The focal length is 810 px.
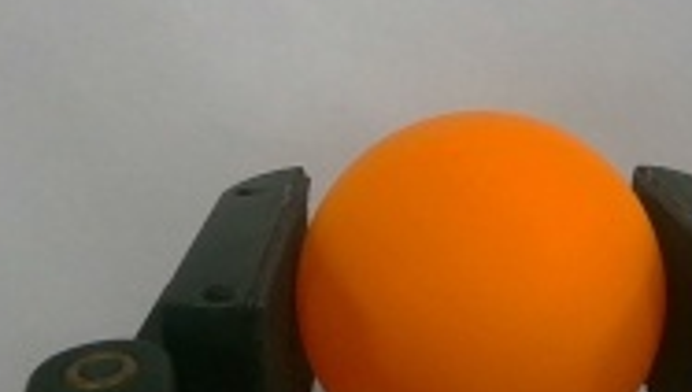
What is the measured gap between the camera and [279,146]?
0.456 feet

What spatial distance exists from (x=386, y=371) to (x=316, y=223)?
0.020m

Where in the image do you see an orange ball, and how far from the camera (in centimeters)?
[479,294], 8.4 centimeters

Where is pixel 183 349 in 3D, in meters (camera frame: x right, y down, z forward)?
(-0.016, 0.015, 0.079)

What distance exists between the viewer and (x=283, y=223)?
3.77 inches

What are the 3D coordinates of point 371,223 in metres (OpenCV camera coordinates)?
(0.003, 0.003, 0.091)

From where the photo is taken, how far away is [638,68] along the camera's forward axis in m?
0.133

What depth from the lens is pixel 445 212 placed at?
0.088 metres

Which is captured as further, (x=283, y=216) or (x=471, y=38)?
(x=471, y=38)

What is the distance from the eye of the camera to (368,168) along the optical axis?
0.314ft

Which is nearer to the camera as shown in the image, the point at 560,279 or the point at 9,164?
the point at 560,279

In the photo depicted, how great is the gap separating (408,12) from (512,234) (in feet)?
0.213

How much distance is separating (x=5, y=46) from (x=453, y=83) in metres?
0.079

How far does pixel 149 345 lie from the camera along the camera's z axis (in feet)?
0.259

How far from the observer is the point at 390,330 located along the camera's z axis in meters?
0.087

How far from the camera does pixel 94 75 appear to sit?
0.475ft
